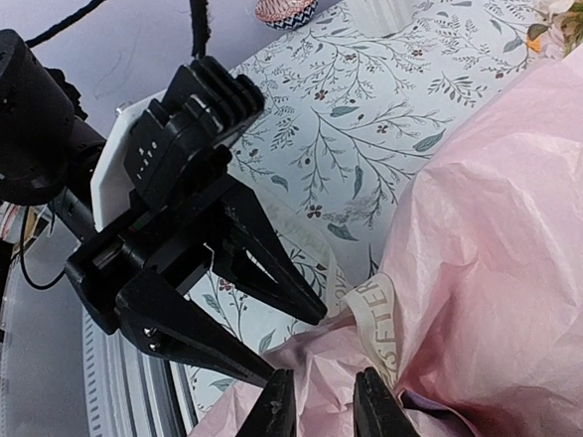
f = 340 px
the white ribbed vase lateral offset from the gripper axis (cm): 7 right
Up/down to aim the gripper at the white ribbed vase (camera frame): up
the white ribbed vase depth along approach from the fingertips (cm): 38
